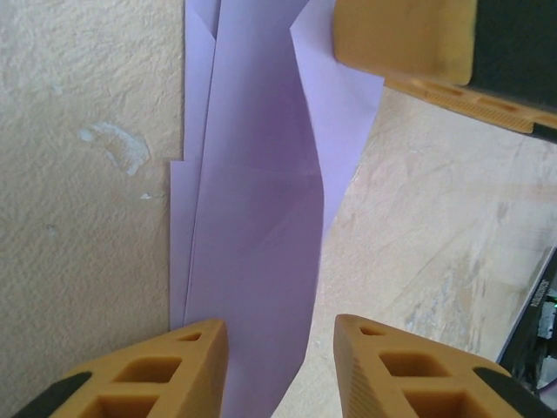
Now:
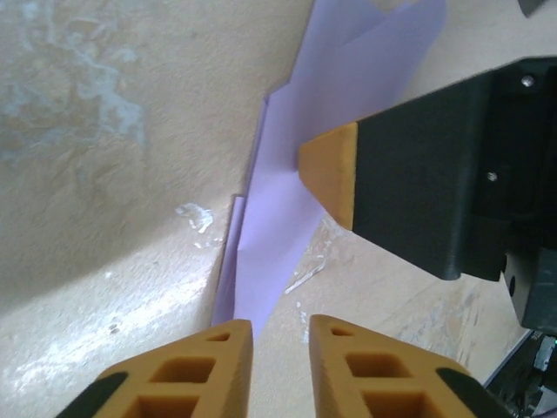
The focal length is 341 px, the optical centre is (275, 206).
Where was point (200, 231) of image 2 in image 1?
[129, 171]
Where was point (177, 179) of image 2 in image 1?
[75, 79]
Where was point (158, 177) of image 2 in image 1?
[37, 70]
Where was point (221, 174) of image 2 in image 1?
[155, 79]
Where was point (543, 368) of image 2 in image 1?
[548, 336]
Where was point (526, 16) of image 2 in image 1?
out of view
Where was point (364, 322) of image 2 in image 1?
[374, 303]
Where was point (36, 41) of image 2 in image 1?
out of view
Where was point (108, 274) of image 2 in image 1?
out of view
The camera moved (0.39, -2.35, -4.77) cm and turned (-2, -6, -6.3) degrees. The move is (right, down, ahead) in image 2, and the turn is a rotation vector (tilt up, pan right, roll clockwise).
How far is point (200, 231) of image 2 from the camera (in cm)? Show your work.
Match in image 1: (129, 171)
Lens distortion: small
Corrected for the turn = (129, 171) rotated by (2, 6, 6.3) degrees = (174, 147)
Parallax in y = 147 - 231 = -84 px
Pixels from centre = 147 - 206 = -59 px
Depth = (focal length · move down - pixels from centre · move ahead) / parallax = (341 · (-2.35) - (-59) · (-4.77)) / (-84) = (-801.35 - 281.43) / (-84) = -1082.78 / (-84) = 12.9 cm
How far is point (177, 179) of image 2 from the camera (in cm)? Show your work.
Match in image 1: (75, 79)
Lens distortion: small
Corrected for the turn = (75, 79) rotated by (2, 6, 6.3) degrees = (133, 54)
Parallax in y = 54 - 179 = -125 px
Pixels from centre = 54 - 206 = -152 px
Depth = (focal length · move down - pixels from centre · move ahead) / parallax = (341 · (-2.35) - (-152) · (-4.77)) / (-125) = (-801.35 - 725.04) / (-125) = -1526.39 / (-125) = 12.2 cm
